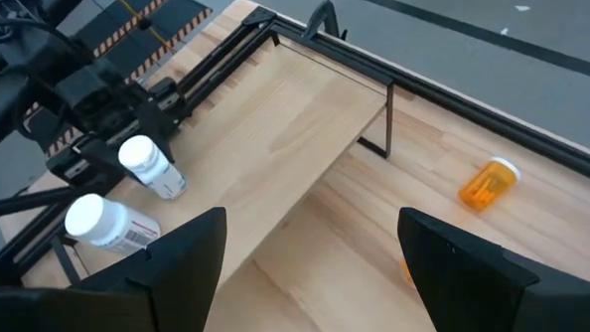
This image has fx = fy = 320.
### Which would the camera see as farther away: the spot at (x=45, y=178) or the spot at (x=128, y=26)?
The spot at (x=128, y=26), it's more distant.

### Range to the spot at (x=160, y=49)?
Close to 221 cm.

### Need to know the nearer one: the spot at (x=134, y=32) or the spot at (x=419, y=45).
The spot at (x=419, y=45), I think.

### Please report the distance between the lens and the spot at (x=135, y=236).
Somewhere near 33 cm.

